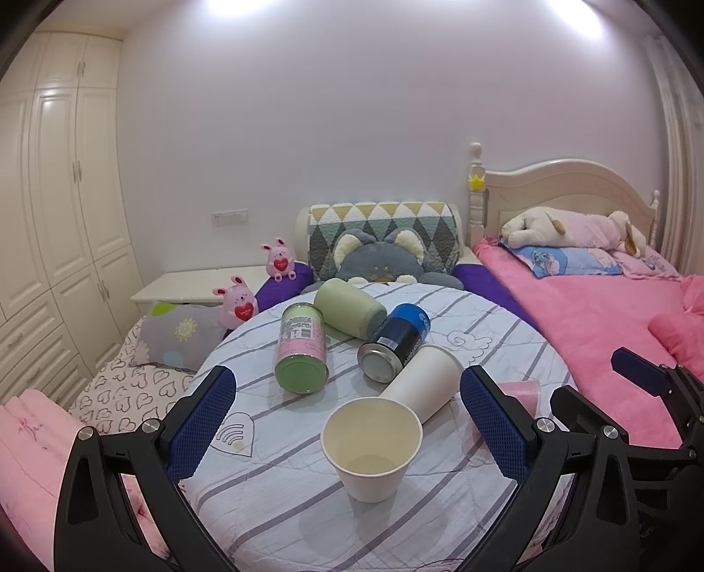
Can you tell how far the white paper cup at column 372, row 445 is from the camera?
I'd estimate 22.2 centimetres.

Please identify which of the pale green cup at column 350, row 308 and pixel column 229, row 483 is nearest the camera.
It's pixel column 229, row 483.

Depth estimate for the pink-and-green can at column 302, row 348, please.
Somewhere near 31.1 centimetres.

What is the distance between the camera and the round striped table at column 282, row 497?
About 19.2 centimetres.

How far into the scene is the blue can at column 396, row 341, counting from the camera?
About 32.1 centimetres from the camera.

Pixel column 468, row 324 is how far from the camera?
Depth: 42.8 centimetres.

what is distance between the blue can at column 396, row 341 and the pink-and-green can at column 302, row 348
roughly 11.3 centimetres

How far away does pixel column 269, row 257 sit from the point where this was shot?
Its depth is about 102.2 centimetres.

